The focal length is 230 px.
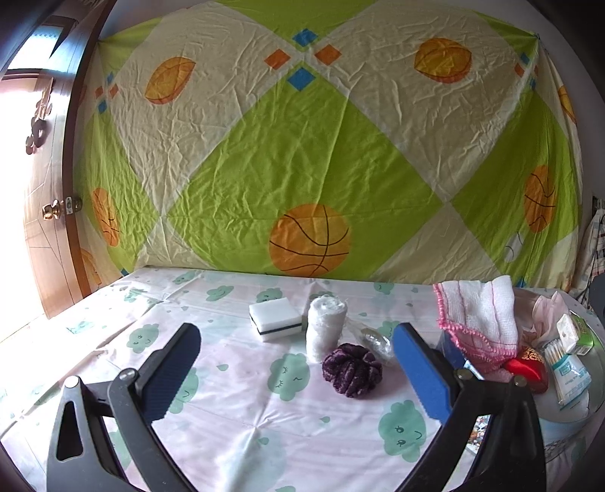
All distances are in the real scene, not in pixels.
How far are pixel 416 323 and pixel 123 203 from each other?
66.9 centimetres

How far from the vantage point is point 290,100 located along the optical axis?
32.6cm

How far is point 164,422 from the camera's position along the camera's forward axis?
0.146 meters

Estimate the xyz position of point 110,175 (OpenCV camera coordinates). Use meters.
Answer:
(-0.481, -0.217, 0.428)

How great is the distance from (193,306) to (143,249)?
26.9cm

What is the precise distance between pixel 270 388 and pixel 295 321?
0.098 m

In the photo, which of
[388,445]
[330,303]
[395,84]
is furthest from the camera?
[395,84]

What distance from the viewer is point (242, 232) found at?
42.4 centimetres

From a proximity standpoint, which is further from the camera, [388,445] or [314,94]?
[314,94]

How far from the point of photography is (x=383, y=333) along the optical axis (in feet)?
0.941

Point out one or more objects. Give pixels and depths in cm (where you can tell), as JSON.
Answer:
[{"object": "dark purple velvet scrunchie", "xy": [352, 370], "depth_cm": 19.2}, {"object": "cloud-printed tablecloth", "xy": [242, 424], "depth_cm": 16.0}, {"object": "crumpled clear plastic wrapper", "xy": [373, 339]}]

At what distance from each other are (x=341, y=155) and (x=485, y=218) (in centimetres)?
32.3

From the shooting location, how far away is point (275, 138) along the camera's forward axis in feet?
1.158

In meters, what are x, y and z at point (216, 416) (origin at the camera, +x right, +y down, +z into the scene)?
(-0.072, 0.143, 0.165)

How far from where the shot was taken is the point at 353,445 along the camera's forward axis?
13.8cm

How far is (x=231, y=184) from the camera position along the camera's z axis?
1.292 feet

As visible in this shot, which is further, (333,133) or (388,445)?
(333,133)

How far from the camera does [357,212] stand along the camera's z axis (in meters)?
0.377
